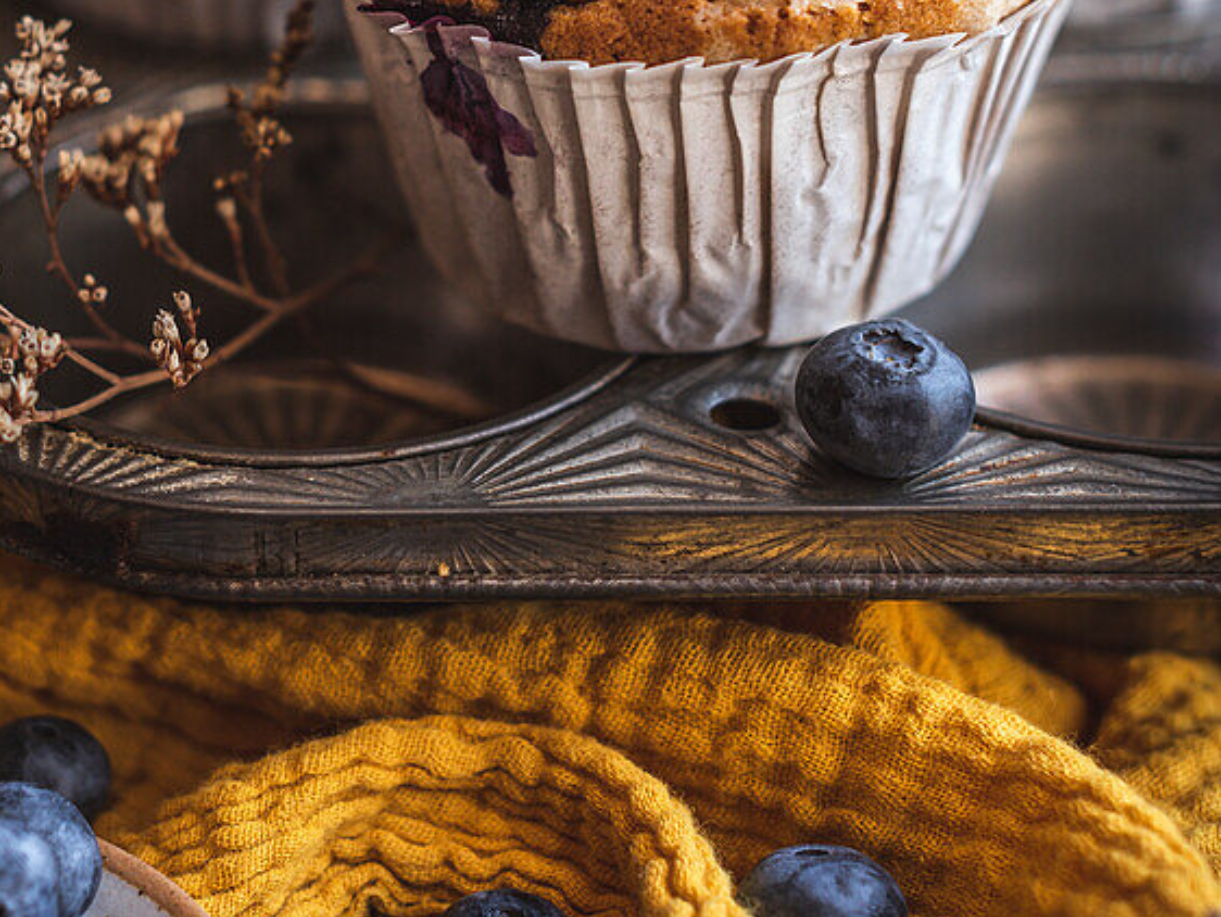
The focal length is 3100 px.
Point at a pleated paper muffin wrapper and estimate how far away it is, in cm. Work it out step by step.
Location: (711, 168)
Opposite edges: (411, 203), (1013, 124)
Apparent size = √((1013 − 411)² + (203 − 124)²) = 607 px
Real size ≈ 5.6 cm
Depth = focal length × real size / apparent size = 3100 × 5.6 / 607 = 28.6 cm
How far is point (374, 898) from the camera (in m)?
0.275
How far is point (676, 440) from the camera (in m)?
0.284
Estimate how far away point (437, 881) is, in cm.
27.5
